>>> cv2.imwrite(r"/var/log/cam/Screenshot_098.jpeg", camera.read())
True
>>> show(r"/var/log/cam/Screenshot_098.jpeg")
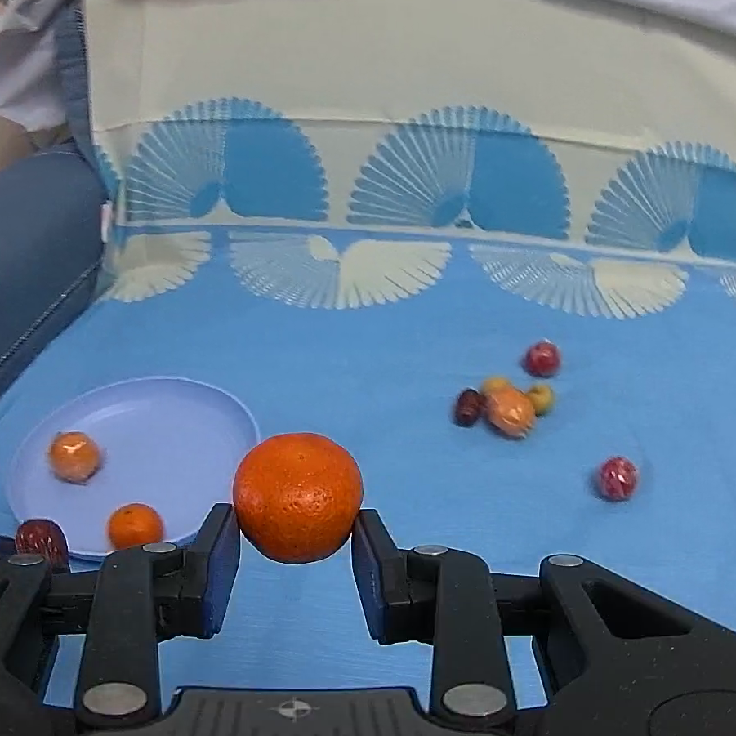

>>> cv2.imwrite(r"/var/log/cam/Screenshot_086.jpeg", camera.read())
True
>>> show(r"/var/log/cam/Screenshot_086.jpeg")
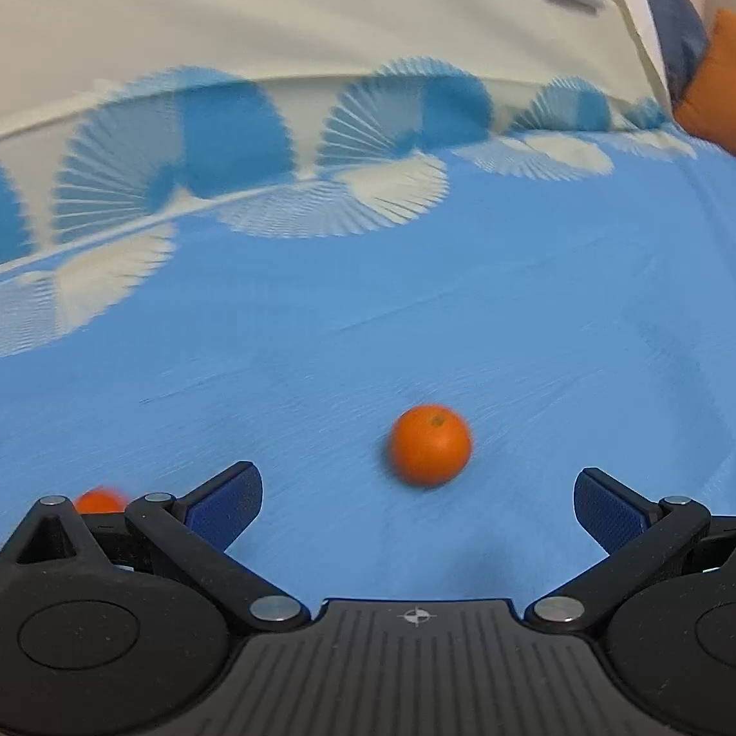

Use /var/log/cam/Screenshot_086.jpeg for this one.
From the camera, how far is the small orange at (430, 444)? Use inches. About 8.2 inches.
